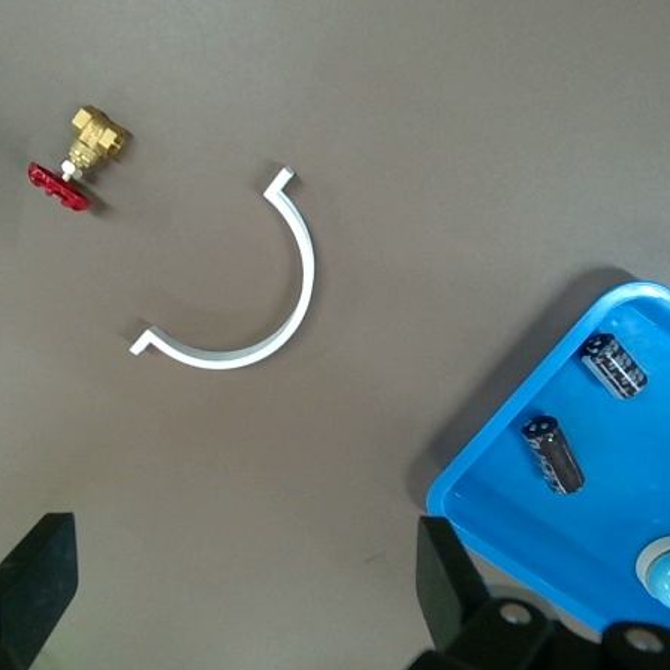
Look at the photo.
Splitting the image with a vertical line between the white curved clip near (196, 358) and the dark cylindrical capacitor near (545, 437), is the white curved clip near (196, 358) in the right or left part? left
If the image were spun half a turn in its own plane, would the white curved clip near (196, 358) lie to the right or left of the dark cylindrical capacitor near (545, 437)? right
